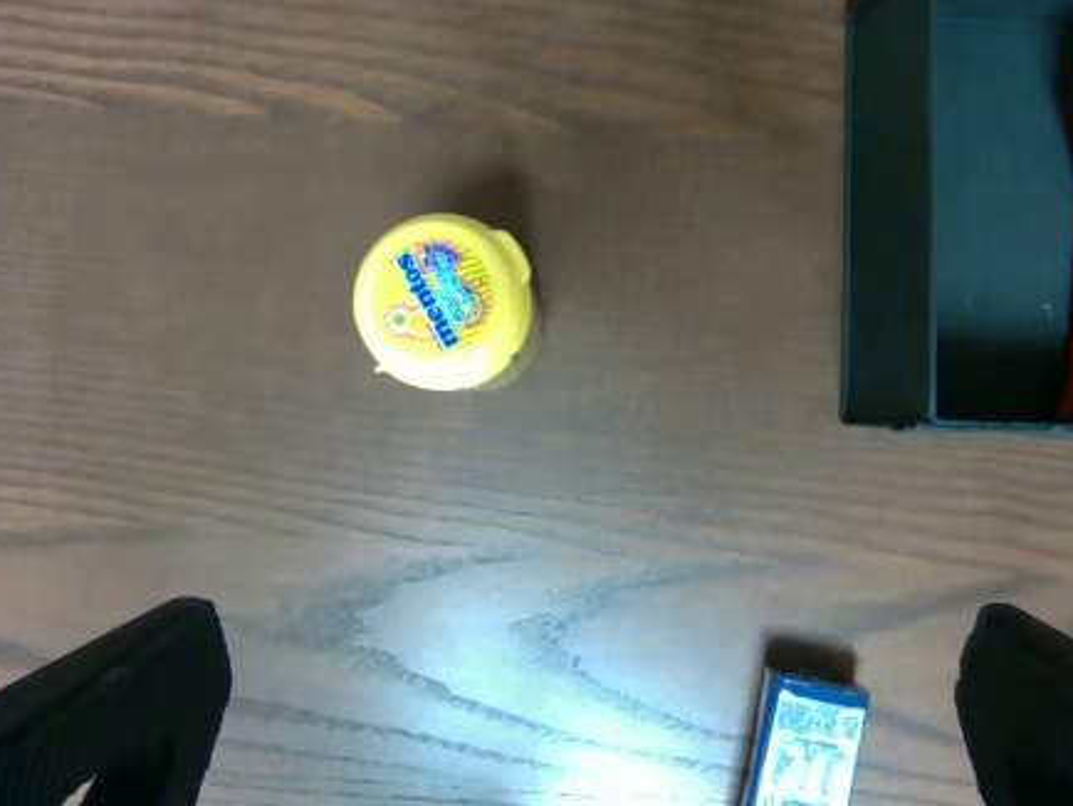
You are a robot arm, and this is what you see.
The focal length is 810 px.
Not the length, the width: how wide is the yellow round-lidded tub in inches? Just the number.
2.3
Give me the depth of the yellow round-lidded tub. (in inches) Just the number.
9.8
